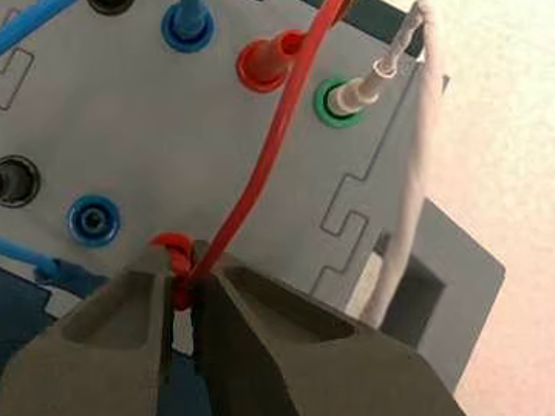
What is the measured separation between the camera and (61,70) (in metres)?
0.16

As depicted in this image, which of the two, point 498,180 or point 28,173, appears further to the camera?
point 498,180

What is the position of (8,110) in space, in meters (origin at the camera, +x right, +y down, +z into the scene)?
(-0.069, -0.025, 0.160)

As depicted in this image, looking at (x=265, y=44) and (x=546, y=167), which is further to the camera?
(x=546, y=167)

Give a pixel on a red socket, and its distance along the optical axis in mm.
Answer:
[262,65], 169 mm

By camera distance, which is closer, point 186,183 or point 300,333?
point 300,333

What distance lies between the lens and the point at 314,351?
89mm

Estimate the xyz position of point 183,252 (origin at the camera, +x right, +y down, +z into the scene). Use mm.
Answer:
(-20, 9, 137)

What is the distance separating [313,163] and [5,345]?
94 mm

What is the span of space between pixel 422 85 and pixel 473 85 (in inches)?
4.28

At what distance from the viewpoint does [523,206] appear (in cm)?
29.4

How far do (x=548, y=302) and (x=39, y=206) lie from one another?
0.22 metres

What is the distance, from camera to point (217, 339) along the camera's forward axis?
0.11m

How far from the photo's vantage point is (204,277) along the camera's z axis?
12.0cm

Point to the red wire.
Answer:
(279, 124)

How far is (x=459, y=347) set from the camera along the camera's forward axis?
0.19 meters

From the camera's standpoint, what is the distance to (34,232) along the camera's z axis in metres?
0.16

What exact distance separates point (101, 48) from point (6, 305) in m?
0.07

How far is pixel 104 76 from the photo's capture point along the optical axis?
16.6 cm
